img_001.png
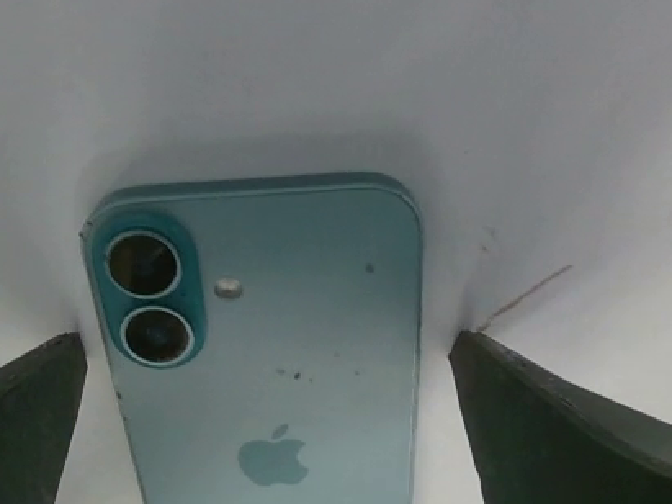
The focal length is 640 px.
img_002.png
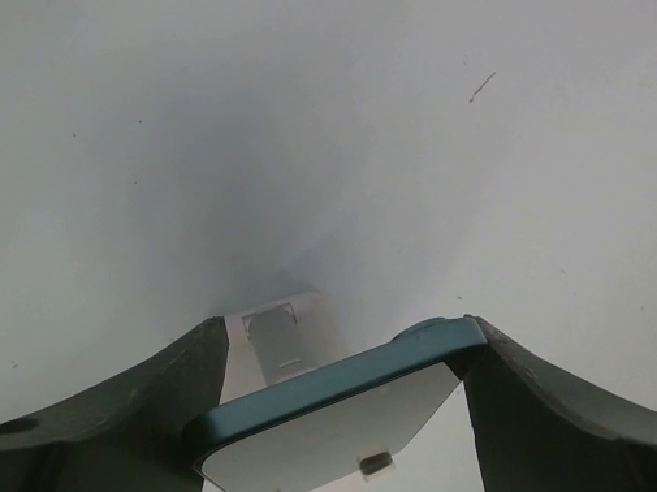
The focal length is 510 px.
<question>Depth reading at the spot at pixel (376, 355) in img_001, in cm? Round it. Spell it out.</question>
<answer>fifteen centimetres</answer>
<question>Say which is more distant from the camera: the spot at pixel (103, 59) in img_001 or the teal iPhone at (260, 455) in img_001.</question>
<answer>the teal iPhone at (260, 455) in img_001</answer>
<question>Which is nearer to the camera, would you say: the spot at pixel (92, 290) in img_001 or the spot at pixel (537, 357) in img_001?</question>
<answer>the spot at pixel (92, 290) in img_001</answer>
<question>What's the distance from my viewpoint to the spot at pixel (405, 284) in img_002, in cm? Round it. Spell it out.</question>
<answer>twenty-eight centimetres</answer>
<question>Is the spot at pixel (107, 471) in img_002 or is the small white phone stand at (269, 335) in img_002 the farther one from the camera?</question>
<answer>the small white phone stand at (269, 335) in img_002</answer>
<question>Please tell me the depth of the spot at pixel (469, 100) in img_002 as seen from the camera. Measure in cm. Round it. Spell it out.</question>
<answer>twenty-nine centimetres</answer>
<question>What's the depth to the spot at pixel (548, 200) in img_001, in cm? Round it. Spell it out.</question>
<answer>fourteen centimetres</answer>
